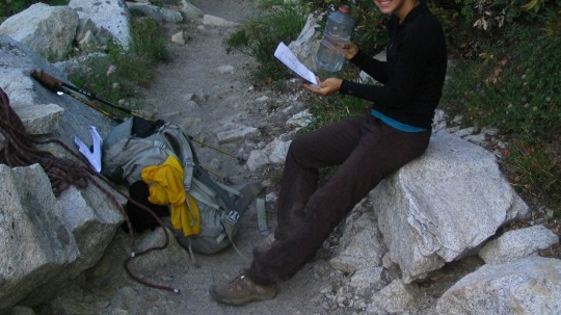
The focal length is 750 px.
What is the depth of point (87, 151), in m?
4.746
